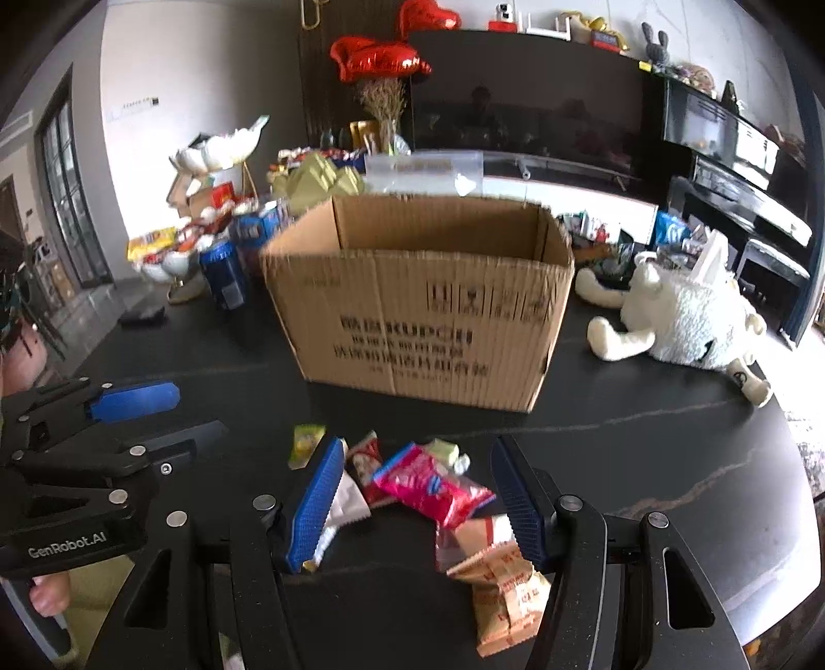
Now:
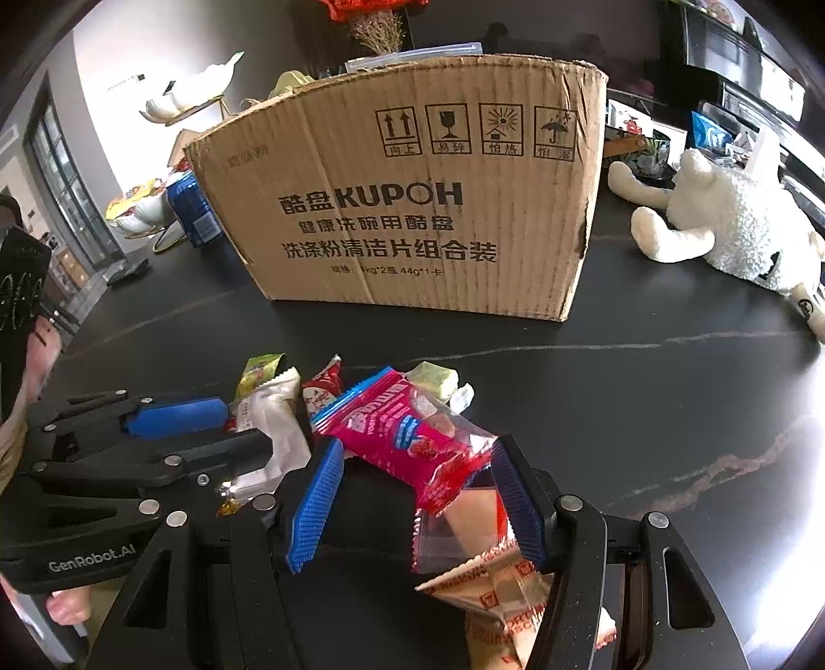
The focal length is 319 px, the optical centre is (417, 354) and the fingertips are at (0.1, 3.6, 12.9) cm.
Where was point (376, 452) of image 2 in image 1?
[412, 497]
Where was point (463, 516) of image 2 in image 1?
[466, 537]
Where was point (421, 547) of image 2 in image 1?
[440, 555]
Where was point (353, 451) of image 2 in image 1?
[396, 497]
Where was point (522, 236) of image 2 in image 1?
[506, 364]
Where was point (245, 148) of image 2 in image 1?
[322, 277]
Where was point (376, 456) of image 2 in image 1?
[412, 500]
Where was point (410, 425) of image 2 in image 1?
[436, 481]
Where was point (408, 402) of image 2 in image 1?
[432, 467]
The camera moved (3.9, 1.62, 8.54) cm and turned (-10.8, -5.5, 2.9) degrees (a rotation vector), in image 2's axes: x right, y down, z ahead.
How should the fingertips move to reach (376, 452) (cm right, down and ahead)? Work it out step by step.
Same point in image 1: (412, 497)
Lens distortion: small
Corrected for the turn = (412, 497) rotated by (10.8, 5.5, -2.9) degrees = (447, 429)
Parallax in x = 447 − 376 = 71 px
Pixels from centre = 447 − 417 = 30 px
Depth = (focal length × move right − pixels from centre × move ahead) / parallax = (319 × 3.9 − 30 × 8.54) / 71 = (1244.1 − 256.2) / 71 = 987.9 / 71 = 13.9 cm
Right of the camera = (x − centre x) × depth / focal length = (376 − 417) × 13.9 / 319 = -1.8 cm
Down from the camera = (y − centre y) × depth / focal length = (452 − 354) × 13.9 / 319 = 4.3 cm
Offset = (right, down, depth) − fingertips = (-1.8, 4.3, 13.9) − (0.1, 3.6, 12.9) = (-1.9, 0.7, 1.0) cm
Would closing now pinch that exact spot? maybe
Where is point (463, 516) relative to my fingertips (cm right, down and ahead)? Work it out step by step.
Same point in image 1: (466, 537)
Lens distortion: too large to triangulate
Depth ≈ 12.3 cm
Right of the camera ≈ 2.0 cm
Down from the camera ≈ 6.9 cm
Offset = (right, down, depth) − fingertips = (2.0, 6.9, 12.3) − (0.1, 3.6, 12.9) = (1.9, 3.3, -0.6) cm
Would closing now pinch that exact spot? no
